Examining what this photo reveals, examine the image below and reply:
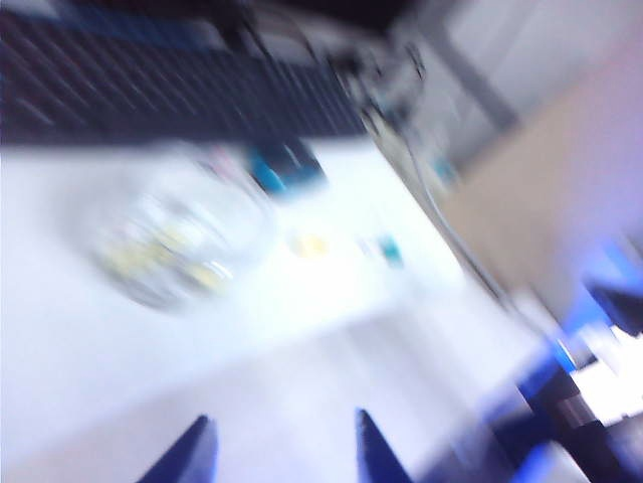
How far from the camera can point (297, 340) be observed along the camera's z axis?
0.439 m

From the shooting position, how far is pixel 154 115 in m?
0.392

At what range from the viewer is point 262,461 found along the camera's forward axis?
0.350 metres

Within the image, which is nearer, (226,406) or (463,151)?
(226,406)

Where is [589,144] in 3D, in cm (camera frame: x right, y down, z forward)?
(33.3, -12.6, 58.9)

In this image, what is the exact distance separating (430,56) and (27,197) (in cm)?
75.7

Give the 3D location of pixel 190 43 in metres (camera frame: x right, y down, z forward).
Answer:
(-0.144, -0.205, 0.472)

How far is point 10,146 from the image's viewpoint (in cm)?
30.7

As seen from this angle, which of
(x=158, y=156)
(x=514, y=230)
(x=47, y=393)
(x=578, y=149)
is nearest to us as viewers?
(x=47, y=393)

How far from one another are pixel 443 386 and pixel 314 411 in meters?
0.183

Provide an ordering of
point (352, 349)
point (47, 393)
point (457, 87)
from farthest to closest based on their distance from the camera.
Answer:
point (457, 87) > point (352, 349) > point (47, 393)

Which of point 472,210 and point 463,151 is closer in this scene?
point 472,210

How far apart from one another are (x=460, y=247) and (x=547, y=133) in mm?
208

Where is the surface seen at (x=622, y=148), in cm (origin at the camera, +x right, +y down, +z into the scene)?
(36.3, -11.7, 56.9)

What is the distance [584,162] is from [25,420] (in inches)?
25.14

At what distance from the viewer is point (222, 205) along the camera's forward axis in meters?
0.404

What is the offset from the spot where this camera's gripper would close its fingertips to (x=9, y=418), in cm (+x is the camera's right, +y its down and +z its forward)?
(-15.2, 5.0, 13.4)

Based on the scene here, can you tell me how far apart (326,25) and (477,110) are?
0.362 metres

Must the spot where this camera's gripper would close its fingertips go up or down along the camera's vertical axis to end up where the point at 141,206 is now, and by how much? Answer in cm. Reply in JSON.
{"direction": "up", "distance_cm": 6.6}

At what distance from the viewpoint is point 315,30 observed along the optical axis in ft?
2.384

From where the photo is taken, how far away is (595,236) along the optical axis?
61.0 cm

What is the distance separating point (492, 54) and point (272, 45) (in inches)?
15.67

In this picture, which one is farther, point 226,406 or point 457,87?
point 457,87

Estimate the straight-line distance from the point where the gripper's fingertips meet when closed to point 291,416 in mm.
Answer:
312

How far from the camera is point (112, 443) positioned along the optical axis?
11.85 inches

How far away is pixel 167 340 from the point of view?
0.987 ft

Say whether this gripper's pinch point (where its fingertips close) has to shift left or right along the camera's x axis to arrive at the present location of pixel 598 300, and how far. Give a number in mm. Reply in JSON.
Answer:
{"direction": "right", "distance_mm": 240}
